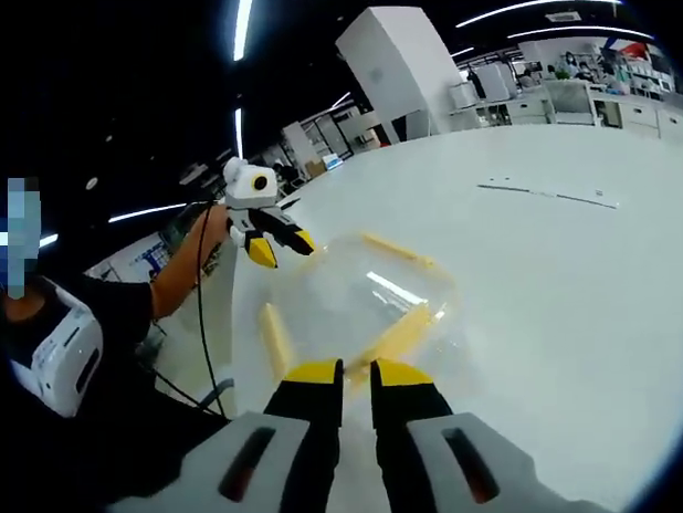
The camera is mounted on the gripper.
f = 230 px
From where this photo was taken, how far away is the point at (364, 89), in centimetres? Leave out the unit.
300
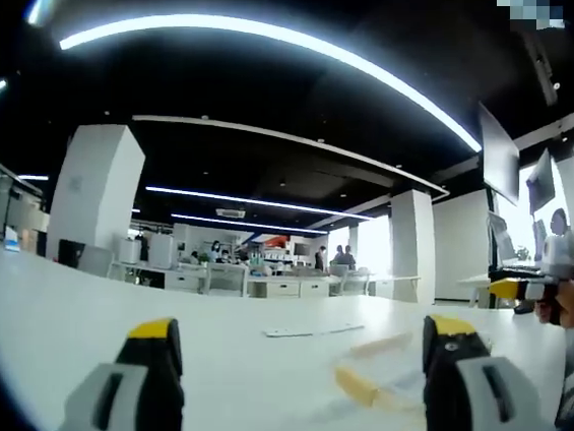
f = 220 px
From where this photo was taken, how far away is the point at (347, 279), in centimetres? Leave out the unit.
273
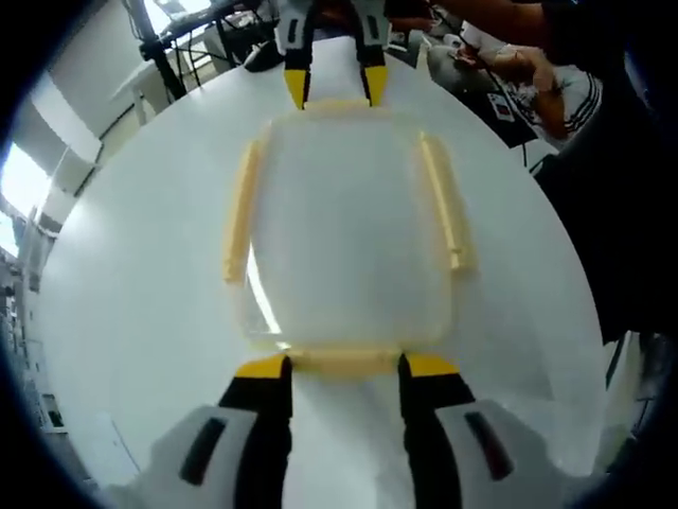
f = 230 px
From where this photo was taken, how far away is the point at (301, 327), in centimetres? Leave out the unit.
13
